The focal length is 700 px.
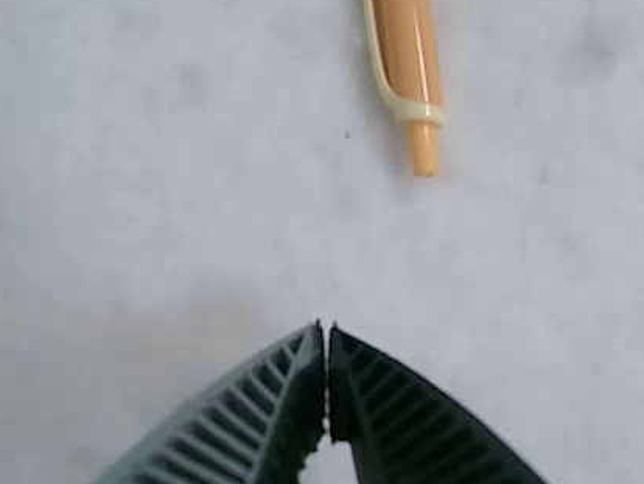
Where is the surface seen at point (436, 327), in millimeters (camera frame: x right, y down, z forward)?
(25, 19, 153)

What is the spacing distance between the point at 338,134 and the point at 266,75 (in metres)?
0.023

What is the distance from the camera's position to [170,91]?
0.173m

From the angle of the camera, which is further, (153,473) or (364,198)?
(364,198)

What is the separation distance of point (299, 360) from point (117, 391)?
0.197 ft

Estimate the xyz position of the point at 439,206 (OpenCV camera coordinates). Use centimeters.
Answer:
(2.7, -0.8, 16.1)

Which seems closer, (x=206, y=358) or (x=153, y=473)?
(x=153, y=473)

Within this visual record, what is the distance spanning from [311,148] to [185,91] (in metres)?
0.034

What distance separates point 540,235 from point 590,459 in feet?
0.160

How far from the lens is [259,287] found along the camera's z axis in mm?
162

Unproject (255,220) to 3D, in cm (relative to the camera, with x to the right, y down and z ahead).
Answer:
(-1.5, -0.5, 16.5)

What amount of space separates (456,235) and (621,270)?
0.038m

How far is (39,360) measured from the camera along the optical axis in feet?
0.540

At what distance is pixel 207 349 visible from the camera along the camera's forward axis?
16.1 cm

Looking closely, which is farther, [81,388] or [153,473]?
[81,388]

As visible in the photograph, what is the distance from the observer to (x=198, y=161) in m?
0.169

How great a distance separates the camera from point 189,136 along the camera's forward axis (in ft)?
0.559

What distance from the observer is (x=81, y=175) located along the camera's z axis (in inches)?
6.75

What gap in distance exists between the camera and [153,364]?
0.531 ft

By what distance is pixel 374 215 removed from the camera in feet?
0.532
